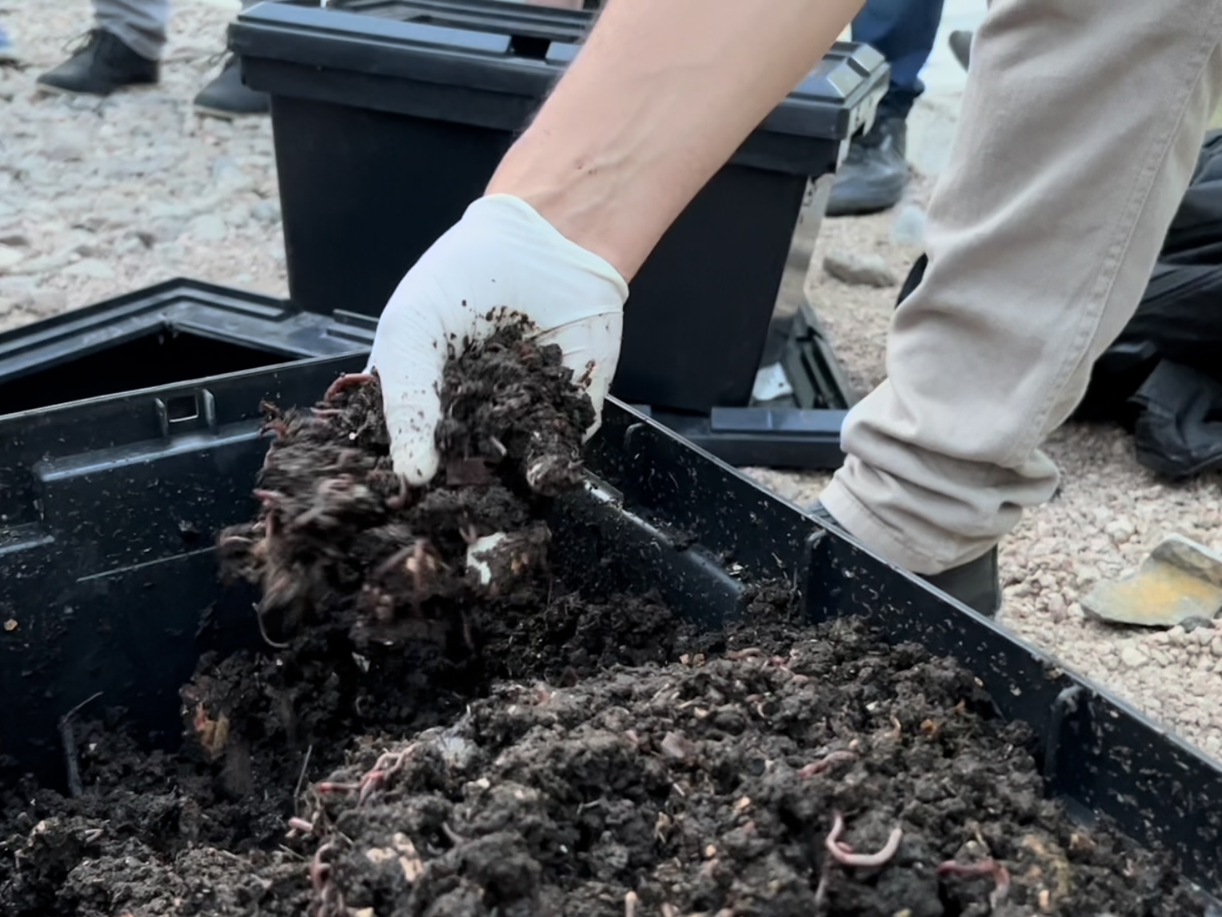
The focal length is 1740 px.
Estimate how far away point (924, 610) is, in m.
0.72
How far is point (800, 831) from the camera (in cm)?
62.9
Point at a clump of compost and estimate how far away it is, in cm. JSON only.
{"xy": [396, 527], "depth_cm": 73.8}
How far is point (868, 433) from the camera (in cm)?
92.2
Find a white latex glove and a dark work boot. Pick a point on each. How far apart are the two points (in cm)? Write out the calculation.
White latex glove: at (469, 294), depth ≈ 79.3 cm
Dark work boot: at (953, 580), depth ≈ 94.9 cm
Difference in the image plane ≈ 29.3 cm
Depth difference = 94.9 - 79.3 = 15.6 cm
Straight-line distance = √(difference in the image plane² + depth difference²) = √(29.3² + 15.6²) = 33.2 cm
